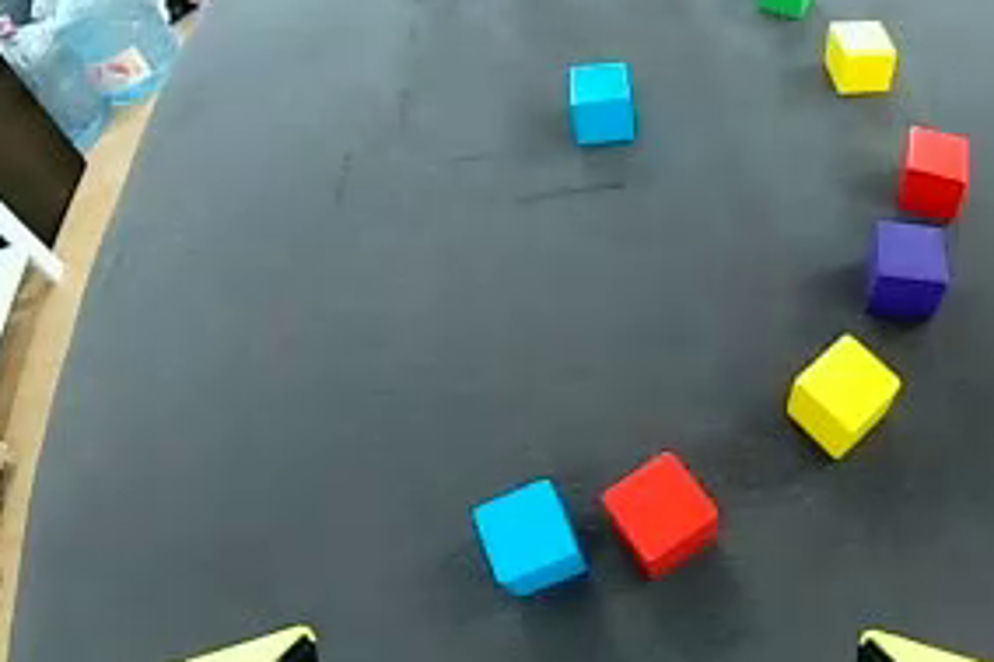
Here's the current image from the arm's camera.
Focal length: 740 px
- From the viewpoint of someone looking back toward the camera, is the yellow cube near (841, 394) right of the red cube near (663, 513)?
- no
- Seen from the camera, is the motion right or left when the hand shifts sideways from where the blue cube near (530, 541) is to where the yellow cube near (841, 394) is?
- right
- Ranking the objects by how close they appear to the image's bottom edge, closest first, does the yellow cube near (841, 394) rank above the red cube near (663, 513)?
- no
